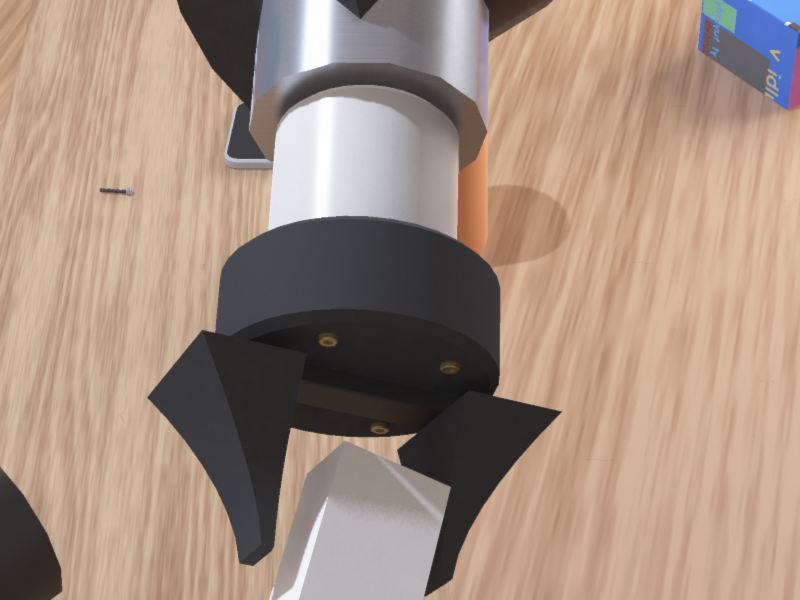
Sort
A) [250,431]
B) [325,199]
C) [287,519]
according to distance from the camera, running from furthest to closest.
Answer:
[287,519] → [325,199] → [250,431]

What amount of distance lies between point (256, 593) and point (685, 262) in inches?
14.19

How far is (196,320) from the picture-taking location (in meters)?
1.060

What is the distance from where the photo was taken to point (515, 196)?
1142mm

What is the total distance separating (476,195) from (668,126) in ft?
0.654

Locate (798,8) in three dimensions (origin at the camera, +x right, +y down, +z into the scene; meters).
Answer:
(0.272, -0.199, 1.181)

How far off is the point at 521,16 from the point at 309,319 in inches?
6.25

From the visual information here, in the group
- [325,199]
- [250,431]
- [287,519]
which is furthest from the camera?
[287,519]

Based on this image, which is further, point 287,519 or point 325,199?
point 287,519

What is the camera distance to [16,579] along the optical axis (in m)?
0.735

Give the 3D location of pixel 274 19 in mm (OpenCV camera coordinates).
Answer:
(-36, -80, 491)

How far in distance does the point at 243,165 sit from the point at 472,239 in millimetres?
183

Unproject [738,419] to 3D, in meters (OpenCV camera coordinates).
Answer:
(0.192, 0.068, 0.982)

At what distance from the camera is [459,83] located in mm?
478

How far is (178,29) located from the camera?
51.41 inches

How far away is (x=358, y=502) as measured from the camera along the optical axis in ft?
1.411

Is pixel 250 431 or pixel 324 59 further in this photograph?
pixel 324 59

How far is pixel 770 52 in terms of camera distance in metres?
1.193

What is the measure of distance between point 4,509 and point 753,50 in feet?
2.242

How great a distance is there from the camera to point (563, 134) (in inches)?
46.89

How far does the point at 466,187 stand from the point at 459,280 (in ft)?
2.003

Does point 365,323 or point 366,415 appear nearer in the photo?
point 365,323

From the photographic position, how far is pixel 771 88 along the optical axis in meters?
1.208
